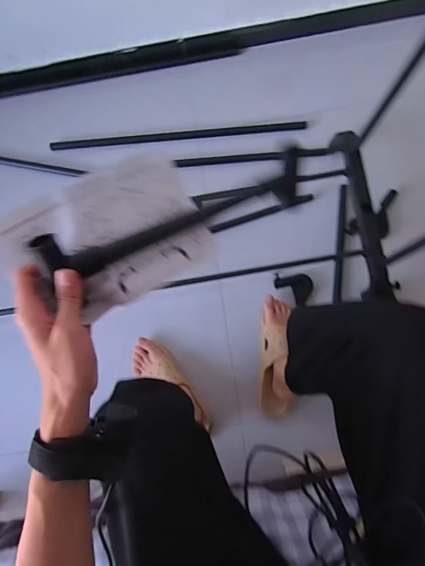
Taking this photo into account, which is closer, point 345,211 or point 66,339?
point 66,339

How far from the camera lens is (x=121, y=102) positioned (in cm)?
140.8

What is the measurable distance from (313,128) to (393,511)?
37.02 inches

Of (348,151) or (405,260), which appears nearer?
(348,151)

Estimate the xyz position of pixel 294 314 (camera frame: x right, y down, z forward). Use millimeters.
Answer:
(176, 68, 805)

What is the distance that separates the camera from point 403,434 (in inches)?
16.52

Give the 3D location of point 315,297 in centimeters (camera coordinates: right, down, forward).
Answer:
(27.1, 3.9, 98.4)

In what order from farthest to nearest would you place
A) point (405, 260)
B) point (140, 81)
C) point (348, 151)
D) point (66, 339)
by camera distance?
point (140, 81) → point (405, 260) → point (348, 151) → point (66, 339)

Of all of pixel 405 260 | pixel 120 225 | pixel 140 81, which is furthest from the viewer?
pixel 140 81

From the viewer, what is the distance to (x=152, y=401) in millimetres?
468

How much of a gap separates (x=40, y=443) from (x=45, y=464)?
0.058ft

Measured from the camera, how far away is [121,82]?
137.2 cm

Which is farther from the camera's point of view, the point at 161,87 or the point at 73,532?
the point at 161,87

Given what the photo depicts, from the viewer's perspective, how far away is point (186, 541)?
1.289 ft

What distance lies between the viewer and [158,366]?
94.5cm

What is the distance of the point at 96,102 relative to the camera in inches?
54.73

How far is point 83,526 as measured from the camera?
1.107 ft

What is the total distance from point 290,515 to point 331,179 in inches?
31.67

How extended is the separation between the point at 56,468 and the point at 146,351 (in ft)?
2.178

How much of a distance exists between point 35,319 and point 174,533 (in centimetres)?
26.9

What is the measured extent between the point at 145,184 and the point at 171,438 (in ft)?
0.952

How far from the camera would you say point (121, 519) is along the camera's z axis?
15.94 inches

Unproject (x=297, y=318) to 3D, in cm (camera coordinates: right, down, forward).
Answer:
(17.8, 7.5, 78.5)
